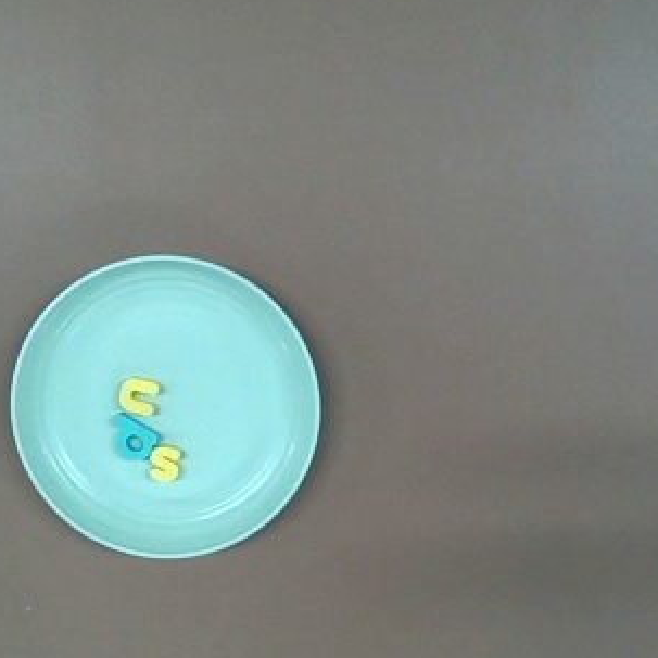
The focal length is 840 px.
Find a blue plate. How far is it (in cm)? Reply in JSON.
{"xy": [181, 324], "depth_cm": 54.9}
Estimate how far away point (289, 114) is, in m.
0.532
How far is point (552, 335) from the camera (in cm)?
56.0
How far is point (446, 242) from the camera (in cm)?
54.8
